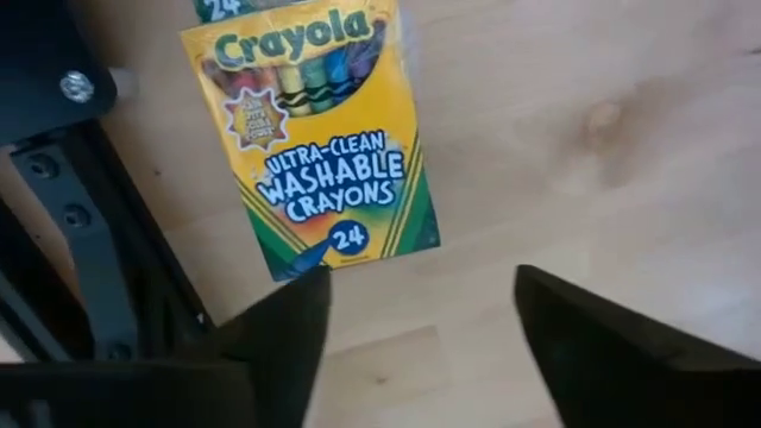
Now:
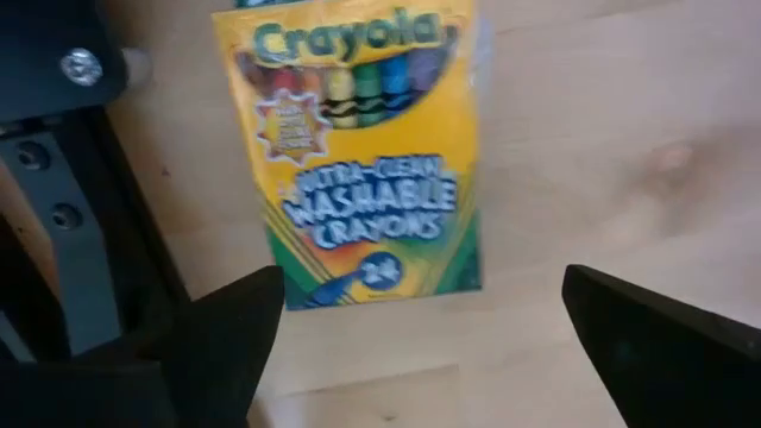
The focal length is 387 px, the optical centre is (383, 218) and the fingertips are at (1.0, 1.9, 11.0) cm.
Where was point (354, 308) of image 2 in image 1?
[331, 273]
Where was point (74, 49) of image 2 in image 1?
[69, 71]
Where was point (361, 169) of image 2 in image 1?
[319, 149]
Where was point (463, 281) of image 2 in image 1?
[422, 240]
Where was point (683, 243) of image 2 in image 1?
[623, 193]
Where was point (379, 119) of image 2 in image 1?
[328, 105]
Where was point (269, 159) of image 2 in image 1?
[241, 149]
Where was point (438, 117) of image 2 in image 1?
[377, 98]
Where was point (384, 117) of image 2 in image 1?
[332, 102]
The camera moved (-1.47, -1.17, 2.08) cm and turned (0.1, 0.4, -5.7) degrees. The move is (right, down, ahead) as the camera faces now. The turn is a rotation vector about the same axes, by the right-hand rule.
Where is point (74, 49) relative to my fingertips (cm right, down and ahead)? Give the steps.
In image 1: (69, 71)
Lens distortion: small
Corrected for the turn = (69, 71) rotated by (-0.1, -0.4, 5.7) degrees = (81, 40)
Parallax in y = 40 − 49 = -9 px, too small to triangulate
Depth by eye ≈ 10.5 cm
Right of the camera ≈ -8.5 cm
Down from the camera ≈ -4.7 cm
Offset = (right, down, depth) − fingertips = (-8.5, -4.7, 10.5) − (1.0, 1.9, 11.0) = (-9.5, -6.6, -0.5) cm
Is that point where the fingertips would close? no
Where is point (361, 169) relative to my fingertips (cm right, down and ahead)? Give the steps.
In image 1: (319, 149)
Lens distortion: small
Corrected for the turn = (319, 149) rotated by (-0.1, -0.4, 5.7) degrees = (323, 143)
Parallax in x = 323 − 361 = -38 px
Pixels from centre = 323 − 383 = -60 px
Depth = (focal length × move right − pixels from centre × move ahead) / parallax = (387 × (-1.47) − (-60) × 2.08) / (-38) = (-568.89 − (-124.8)) / (-38) = -444.09 / (-38) = 11.7 cm
Right of the camera = (x − centre x) × depth / focal length = (361 − 383) × 11.7 / 387 = -0.7 cm
Down from the camera = (y − centre y) × depth / focal length = (169 − 218) × 11.7 / 387 = -1.5 cm
Offset = (right, down, depth) − fingertips = (-0.7, -1.5, 11.7) − (1.0, 1.9, 11.0) = (-1.7, -3.4, 0.7) cm
Is that point where the fingertips would close? no
